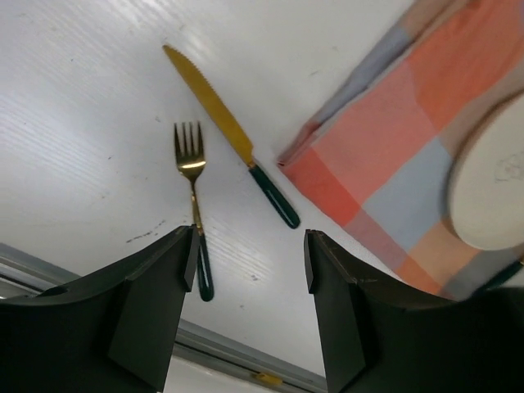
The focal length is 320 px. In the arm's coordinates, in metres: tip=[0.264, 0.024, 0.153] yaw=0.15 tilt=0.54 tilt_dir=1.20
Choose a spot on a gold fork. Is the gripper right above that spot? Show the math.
Gold fork: pixel (190, 155)
Where the gripper would land: (208, 154)
Error right in the image ≈ -0.015 m
Error up in the image ≈ 0.000 m
Image right, in the arm's axes = (cos(yaw), sin(yaw)) = (cos(0.15), sin(0.15)) = (0.989, 0.149)
Image up, in the arm's axes = (-sin(yaw), cos(yaw)) = (-0.149, 0.989)
Move = error right * image right + error up * image up = -0.015 * (0.989, 0.149) + 0.000 * (-0.149, 0.989) = (-0.015, -0.002) m
Target = tip + move = (0.264, 0.024) + (-0.015, -0.002) = (0.249, 0.022) m
Distance to move = sqrt((-0.015)^2 + (-0.002)^2) = 0.015 m
Lined up (within 0.02 m)? 0.015 < 0.02, so yes
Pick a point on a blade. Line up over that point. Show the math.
Blade: pixel (210, 100)
Where the gripper would land: (208, 154)
Error right in the image ≈ 0.004 m
Error up in the image ≈ 0.045 m
Image right, in the arm's axes = (cos(yaw), sin(yaw)) = (cos(0.15), sin(0.15)) = (0.989, 0.149)
Image up, in the arm's axes = (-sin(yaw), cos(yaw)) = (-0.149, 0.989)
Move = error right * image right + error up * image up = 0.004 * (0.989, 0.149) + 0.045 * (-0.149, 0.989) = (-0.003, 0.045) m
Target = tip + move = (0.264, 0.024) + (-0.003, 0.045) = (0.261, 0.069) m
Distance to move = sqrt((-0.003)^2 + 0.045^2) = 0.045 m
Already lined up (within 0.02 m)? 0.045 >= 0.02, so no
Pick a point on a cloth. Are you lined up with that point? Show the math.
Cloth: pixel (373, 155)
Where the gripper would land: (208, 154)
Error right in the image ≈ 0.157 m
Error up in the image ≈ -0.010 m
Image right, in the arm's axes = (cos(yaw), sin(yaw)) = (cos(0.15), sin(0.15)) = (0.989, 0.149)
Image up, in the arm's axes = (-sin(yaw), cos(yaw)) = (-0.149, 0.989)
Move = error right * image right + error up * image up = 0.157 * (0.989, 0.149) + (-0.010) * (-0.149, 0.989) = (0.157, 0.014) m
Target = tip + move = (0.264, 0.024) + (0.157, 0.014) = (0.421, 0.038) m
Distance to move = sqrt(0.157^2 + 0.014^2) = 0.158 m
Lined up (within 0.02 m)? 0.158 >= 0.02, so no
